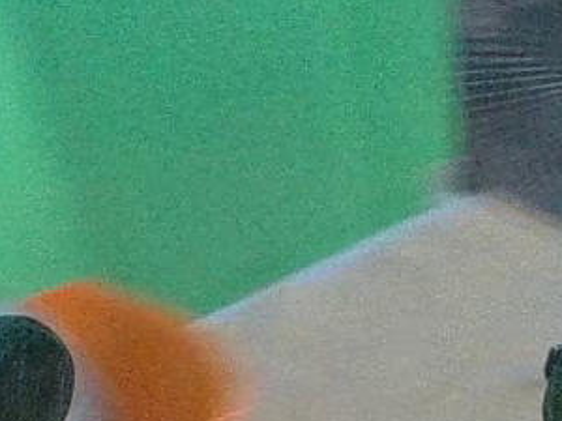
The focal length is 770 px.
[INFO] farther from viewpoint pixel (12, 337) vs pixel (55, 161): pixel (55, 161)
